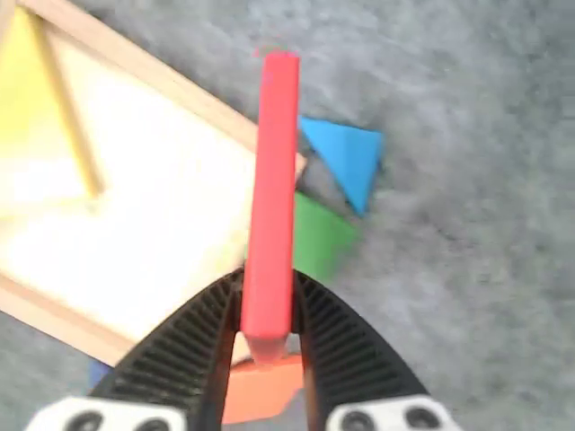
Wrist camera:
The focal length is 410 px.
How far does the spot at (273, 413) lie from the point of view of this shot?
0.194 m
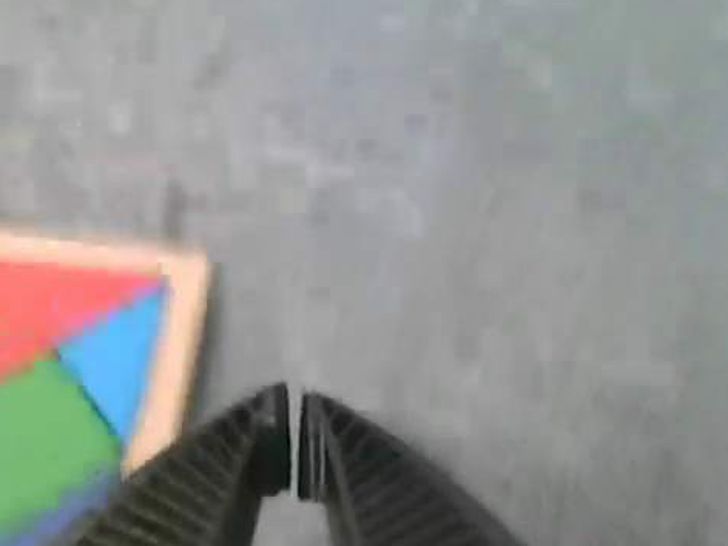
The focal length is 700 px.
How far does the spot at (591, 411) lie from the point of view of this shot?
0.203 m
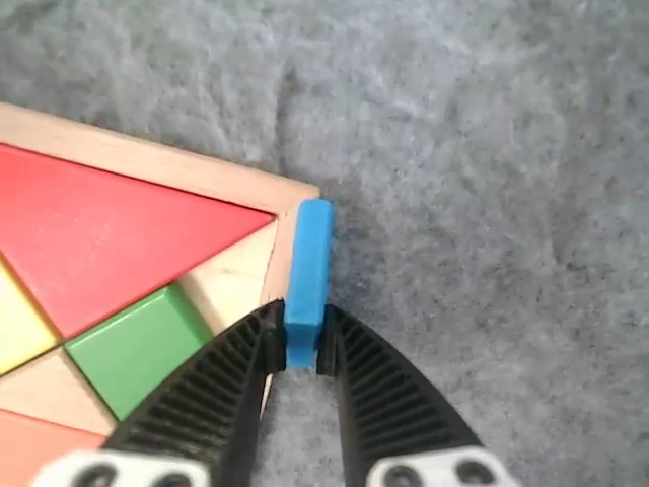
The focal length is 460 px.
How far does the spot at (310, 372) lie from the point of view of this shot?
0.149 m
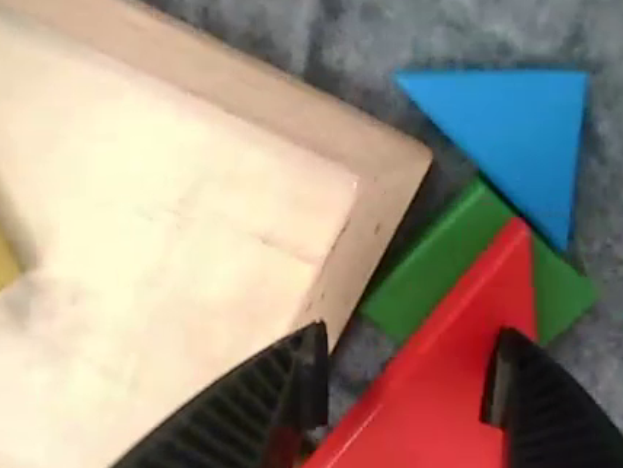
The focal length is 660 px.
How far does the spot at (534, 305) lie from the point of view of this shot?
0.126 m
